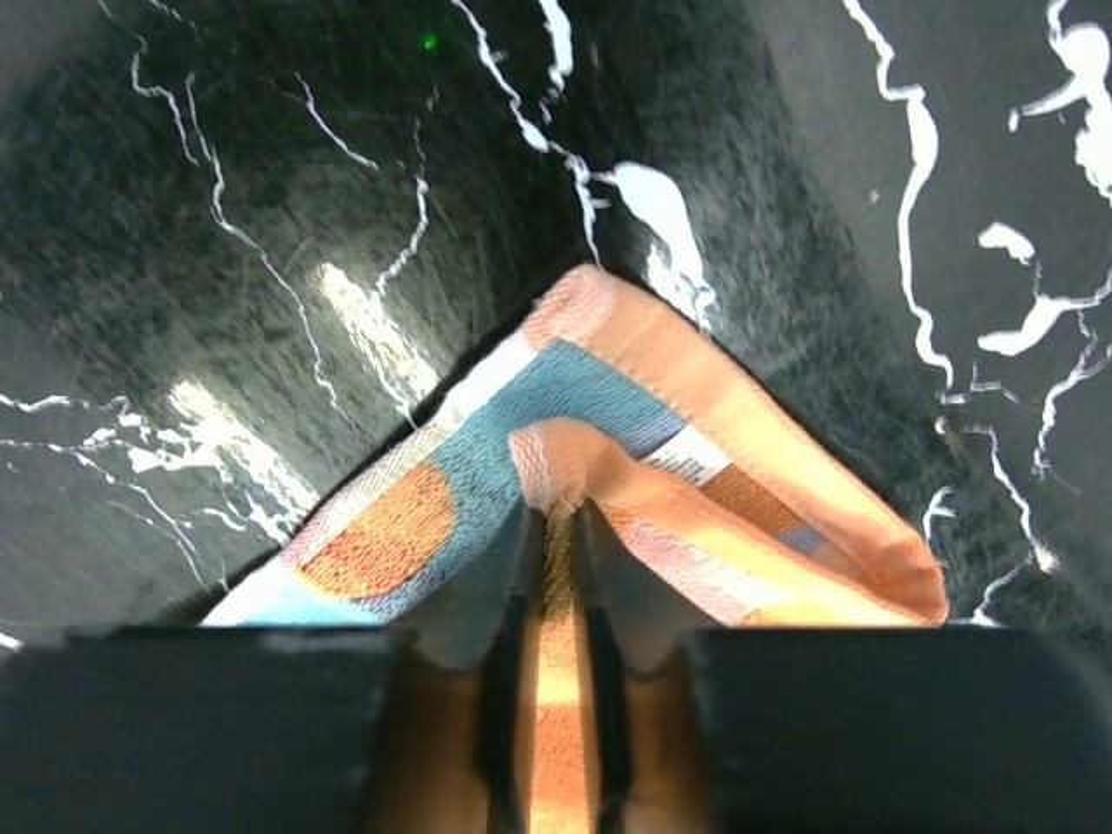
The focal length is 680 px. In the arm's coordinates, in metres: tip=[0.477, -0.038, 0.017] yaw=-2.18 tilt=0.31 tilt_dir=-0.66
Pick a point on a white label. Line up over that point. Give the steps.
White label: pixel (688, 456)
Spot straight below the gripper: (554, 513)
Error right in the picture ≈ 0.028 m
Error up in the picture ≈ 0.014 m
Picture right, in the arm's axes = (cos(yaw), sin(yaw)) = (cos(-2.18), sin(-2.18)) = (-0.572, -0.820)
Picture up, in the arm's axes = (-sin(yaw), cos(yaw)) = (0.820, -0.572)
Move = error right · picture right + error up · picture up = 0.028 · (-0.572, -0.820) + 0.014 · (0.820, -0.572) = (-0.005, -0.031) m
New position = tip + move = (0.477, -0.038) + (-0.005, -0.031) = (0.472, -0.069) m
Length of the move = √((-0.005)² + (-0.031)²) = 0.031 m
Already lined up (within 0.02 m)? 0.031 ≥ 0.02, so no
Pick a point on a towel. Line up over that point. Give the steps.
Towel: pixel (608, 403)
Spot straight below the gripper: (554, 513)
Error right in the picture ≈ 0.012 m
Error up in the picture ≈ 0.027 m
Picture right, in the arm's axes = (cos(yaw), sin(yaw)) = (cos(-2.18), sin(-2.18)) = (-0.572, -0.820)
Picture up, in the arm's axes = (-sin(yaw), cos(yaw)) = (0.820, -0.572)
Move = error right · picture right + error up · picture up = 0.012 · (-0.572, -0.820) + 0.027 · (0.820, -0.572) = (0.015, -0.025) m
New position = tip + move = (0.477, -0.038) + (0.015, -0.025) = (0.492, -0.063) m
Length of the move = √(0.015² + (-0.025)²) = 0.029 m
Already lined up (within 0.02 m)? 0.029 ≥ 0.02, so no
